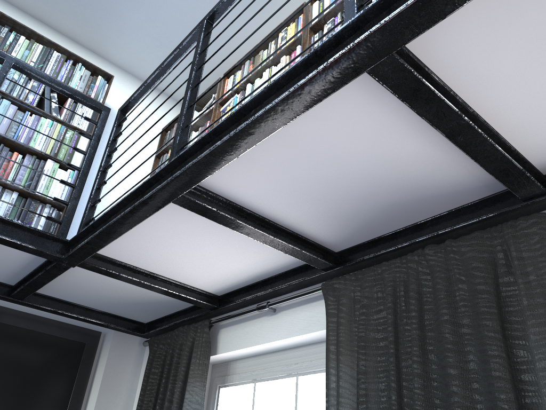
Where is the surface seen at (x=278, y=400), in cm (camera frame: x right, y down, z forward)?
(2, 104, 230)

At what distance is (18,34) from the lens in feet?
10.6

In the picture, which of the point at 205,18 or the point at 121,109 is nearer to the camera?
the point at 205,18

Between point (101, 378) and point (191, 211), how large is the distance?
177 cm

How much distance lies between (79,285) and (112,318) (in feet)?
1.75

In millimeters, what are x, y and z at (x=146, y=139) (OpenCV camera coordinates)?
(-1054, -386, 3933)

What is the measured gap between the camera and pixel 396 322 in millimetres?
1677

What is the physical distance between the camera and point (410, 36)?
1005mm

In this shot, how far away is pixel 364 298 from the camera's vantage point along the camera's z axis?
1.81 meters

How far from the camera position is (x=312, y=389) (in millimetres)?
2168

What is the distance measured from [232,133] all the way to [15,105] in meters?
2.35

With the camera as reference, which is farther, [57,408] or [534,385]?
[57,408]

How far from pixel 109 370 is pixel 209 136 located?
7.35ft

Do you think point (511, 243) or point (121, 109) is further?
point (121, 109)

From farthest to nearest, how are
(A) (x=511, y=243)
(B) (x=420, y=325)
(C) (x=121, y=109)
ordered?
(C) (x=121, y=109) → (B) (x=420, y=325) → (A) (x=511, y=243)

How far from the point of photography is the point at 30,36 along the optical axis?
3.30m

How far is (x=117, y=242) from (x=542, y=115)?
1753 mm

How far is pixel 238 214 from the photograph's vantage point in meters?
1.82

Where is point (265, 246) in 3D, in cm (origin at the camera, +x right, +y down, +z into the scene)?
(-3, 27, 210)

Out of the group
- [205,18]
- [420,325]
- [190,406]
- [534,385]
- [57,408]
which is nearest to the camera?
[534,385]

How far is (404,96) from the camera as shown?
1.17 meters

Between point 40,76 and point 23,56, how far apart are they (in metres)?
0.90

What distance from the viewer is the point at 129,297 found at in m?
2.81
